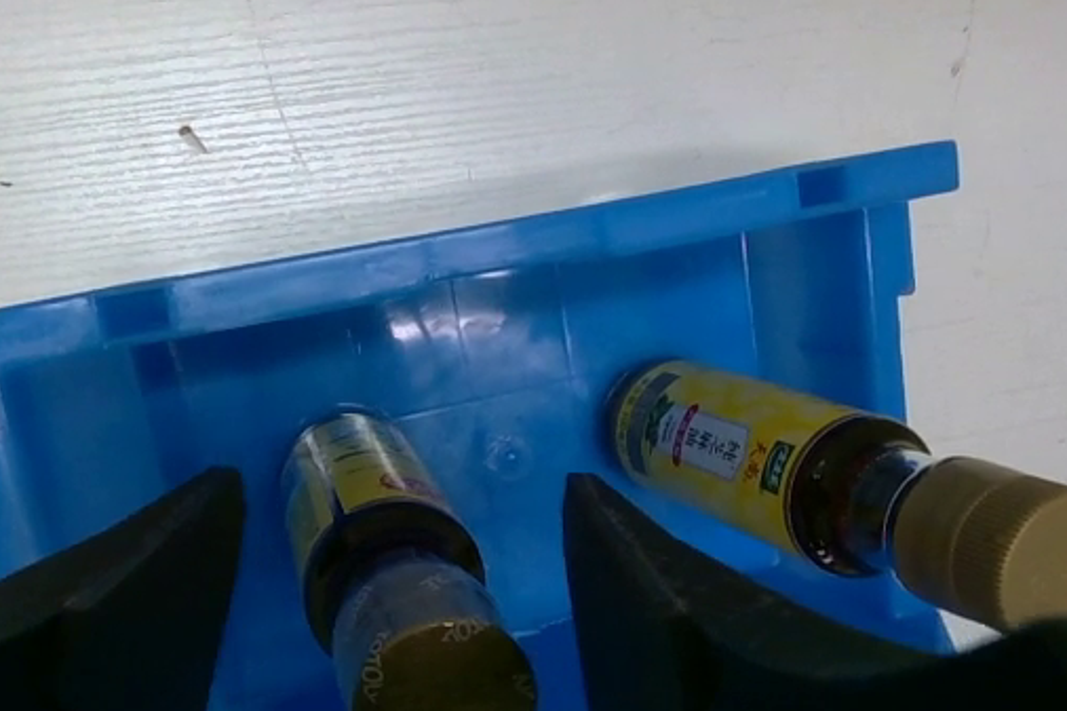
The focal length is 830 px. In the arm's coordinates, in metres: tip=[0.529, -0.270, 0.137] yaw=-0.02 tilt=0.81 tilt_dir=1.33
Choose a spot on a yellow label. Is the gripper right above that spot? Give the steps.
Yellow label: at (713, 439)
Going straight down, the gripper lands at: (359, 443)
Error right in the picture ≈ 0.090 m
Error up in the picture ≈ -0.001 m
Picture right, in the arm's axes = (cos(yaw), sin(yaw)) = (cos(-0.02), sin(-0.02)) = (1.000, -0.020)
Picture up, in the arm's axes = (-sin(yaw), cos(yaw)) = (0.020, 1.000)
Move = error right · picture right + error up · picture up = 0.090 · (1.000, -0.020) + (-0.001) · (0.020, 1.000) = (0.090, -0.003) m
Goal = tip + move = (0.529, -0.270) + (0.090, -0.003) = (0.619, -0.273) m
Length of the move = √(0.090² + (-0.003)²) = 0.090 m
Lined up (within 0.02 m)? 0.090 ≥ 0.02, so no
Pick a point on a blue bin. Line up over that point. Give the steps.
Blue bin: at (490, 336)
Going straight down, the gripper lands at: (359, 443)
Error right in the picture ≈ 0.052 m
Error up in the picture ≈ 0.024 m
Picture right, in the arm's axes = (cos(yaw), sin(yaw)) = (cos(-0.02), sin(-0.02)) = (1.000, -0.020)
Picture up, in the arm's axes = (-sin(yaw), cos(yaw)) = (0.020, 1.000)
Move = error right · picture right + error up · picture up = 0.052 · (1.000, -0.020) + 0.024 · (0.020, 1.000) = (0.052, 0.023) m
Goal = tip + move = (0.529, -0.270) + (0.052, 0.023) = (0.581, -0.247) m
Length of the move = √(0.052² + 0.023²) = 0.057 m
Lined up before moving (within 0.02 m)? 0.057 ≥ 0.02, so no
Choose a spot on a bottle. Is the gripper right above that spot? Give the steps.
Bottle: at (836, 484)
Going straight down, the gripper lands at: (359, 443)
Error right in the picture ≈ 0.094 m
Error up in the picture ≈ -0.004 m
Picture right, in the arm's axes = (cos(yaw), sin(yaw)) = (cos(-0.02), sin(-0.02)) = (1.000, -0.020)
Picture up, in the arm's axes = (-sin(yaw), cos(yaw)) = (0.020, 1.000)
Move = error right · picture right + error up · picture up = 0.094 · (1.000, -0.020) + (-0.004) · (0.020, 1.000) = (0.094, -0.006) m
Goal = tip + move = (0.529, -0.270) + (0.094, -0.006) = (0.623, -0.276) m
Length of the move = √(0.094² + (-0.006)²) = 0.094 m
Lined up (within 0.02 m)? 0.094 ≥ 0.02, so no
